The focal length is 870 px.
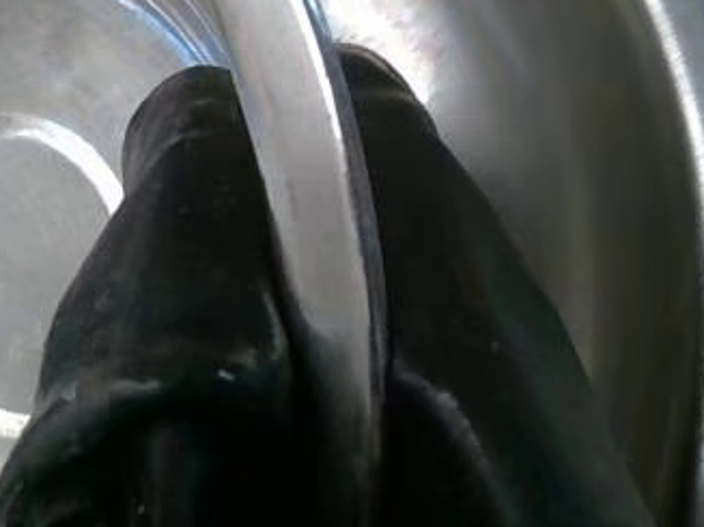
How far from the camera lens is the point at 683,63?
88 mm

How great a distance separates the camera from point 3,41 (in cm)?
11.5

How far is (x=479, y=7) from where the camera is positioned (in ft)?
0.359

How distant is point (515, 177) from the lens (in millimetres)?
111

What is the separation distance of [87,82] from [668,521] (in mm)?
85

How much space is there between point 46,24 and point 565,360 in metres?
0.087

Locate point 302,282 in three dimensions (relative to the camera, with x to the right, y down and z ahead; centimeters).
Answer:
(-0.3, 0.1, 5.7)

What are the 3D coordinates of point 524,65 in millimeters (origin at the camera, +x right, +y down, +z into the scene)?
(21, -25, 107)

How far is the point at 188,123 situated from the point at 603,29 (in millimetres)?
52

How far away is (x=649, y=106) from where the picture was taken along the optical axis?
9.3cm

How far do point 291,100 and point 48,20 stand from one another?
7.1 centimetres

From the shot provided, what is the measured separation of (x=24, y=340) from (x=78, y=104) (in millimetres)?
36

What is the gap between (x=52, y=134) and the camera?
0.116m

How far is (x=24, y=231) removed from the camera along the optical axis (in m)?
0.120

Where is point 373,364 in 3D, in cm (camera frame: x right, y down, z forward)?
(0.1, 0.6, 5.6)

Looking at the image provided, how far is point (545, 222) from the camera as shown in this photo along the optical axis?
10.9 centimetres

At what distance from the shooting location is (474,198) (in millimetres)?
64
